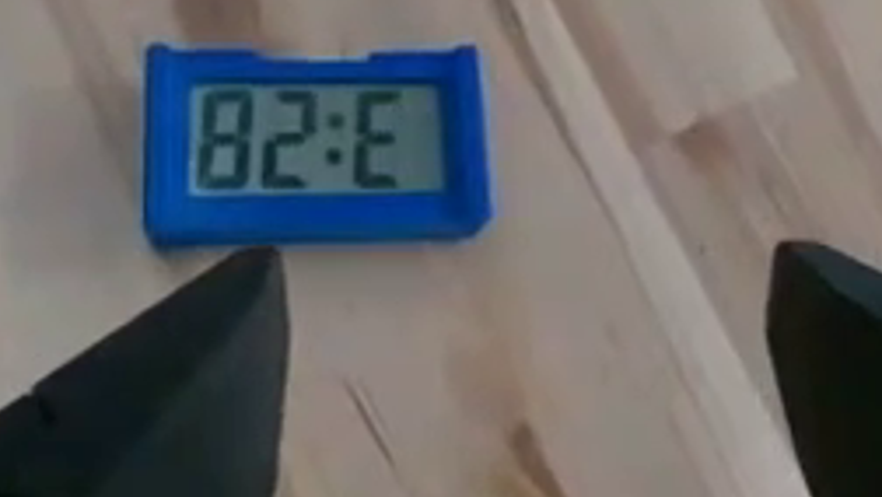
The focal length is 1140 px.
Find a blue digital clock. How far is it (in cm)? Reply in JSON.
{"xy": [320, 145], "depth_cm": 20.8}
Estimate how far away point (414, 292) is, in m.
0.215
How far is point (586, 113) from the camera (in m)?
0.234
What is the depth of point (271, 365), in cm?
9.5
